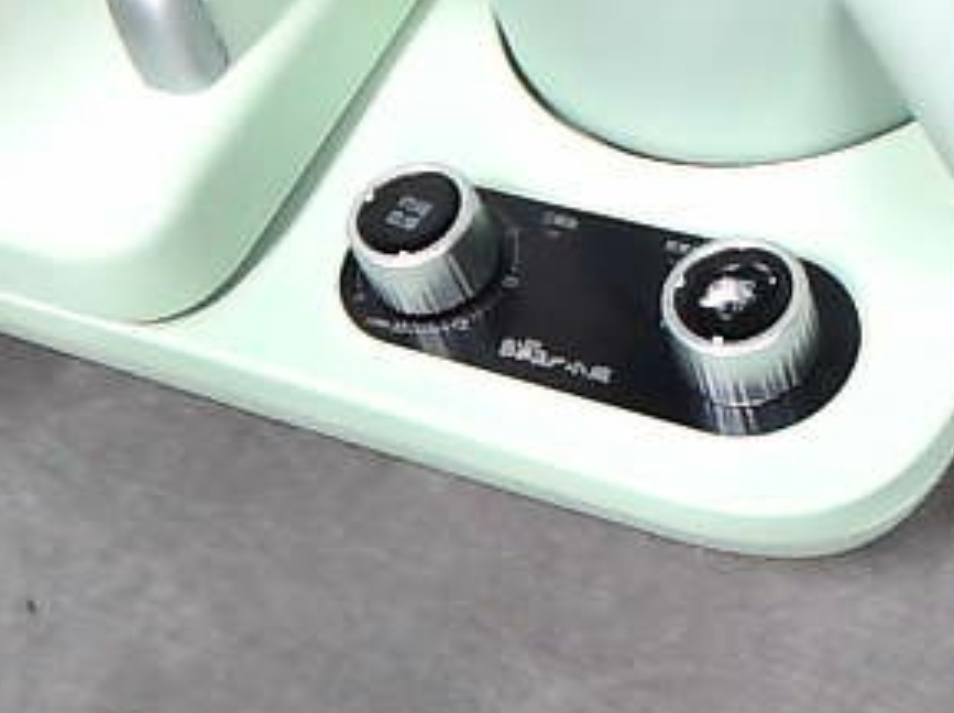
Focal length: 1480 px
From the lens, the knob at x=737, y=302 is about 32.6 centimeters away.
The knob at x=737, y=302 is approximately 3.3 centimeters in width.
